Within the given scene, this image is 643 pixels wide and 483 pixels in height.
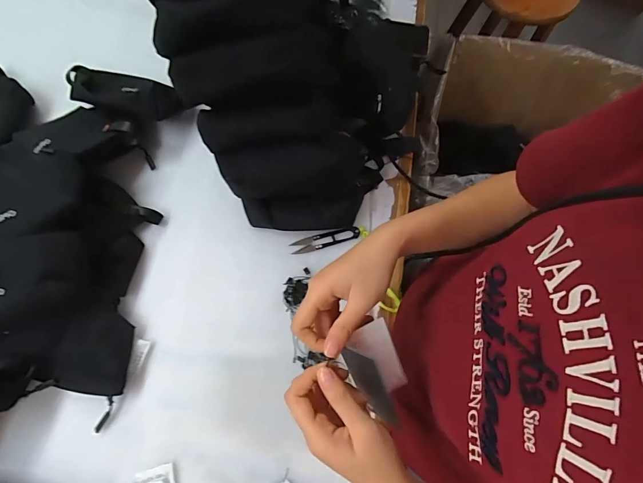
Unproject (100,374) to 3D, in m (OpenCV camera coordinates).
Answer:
(-0.258, 0.155, 0.411)

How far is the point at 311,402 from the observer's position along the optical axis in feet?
1.003

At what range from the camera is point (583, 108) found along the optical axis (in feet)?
3.281

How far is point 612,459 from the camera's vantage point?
192 mm

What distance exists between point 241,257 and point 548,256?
14.75 inches

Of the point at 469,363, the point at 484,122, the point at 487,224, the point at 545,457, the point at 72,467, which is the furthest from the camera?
the point at 484,122

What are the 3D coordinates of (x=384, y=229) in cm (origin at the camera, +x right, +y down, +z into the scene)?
(6.3, -1.2, 34.9)

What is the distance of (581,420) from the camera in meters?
0.211

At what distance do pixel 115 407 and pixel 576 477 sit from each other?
1.523 feet

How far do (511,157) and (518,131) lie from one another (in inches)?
3.18

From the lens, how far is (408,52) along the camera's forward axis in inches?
24.57

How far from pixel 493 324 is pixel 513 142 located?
3.160ft

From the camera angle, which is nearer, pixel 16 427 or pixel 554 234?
pixel 554 234

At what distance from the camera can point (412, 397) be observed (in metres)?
0.376

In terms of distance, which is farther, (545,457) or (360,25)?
(360,25)

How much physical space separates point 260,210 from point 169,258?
0.148 m

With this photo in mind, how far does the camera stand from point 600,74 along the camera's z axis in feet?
3.014

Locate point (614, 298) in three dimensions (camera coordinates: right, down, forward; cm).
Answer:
(17.8, 3.5, 21.4)

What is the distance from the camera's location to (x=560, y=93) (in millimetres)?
989

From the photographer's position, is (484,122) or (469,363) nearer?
(469,363)

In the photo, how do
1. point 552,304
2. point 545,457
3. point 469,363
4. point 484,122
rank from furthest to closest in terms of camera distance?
point 484,122 → point 469,363 → point 552,304 → point 545,457

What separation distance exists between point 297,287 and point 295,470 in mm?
220

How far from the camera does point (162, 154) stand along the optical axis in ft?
1.805
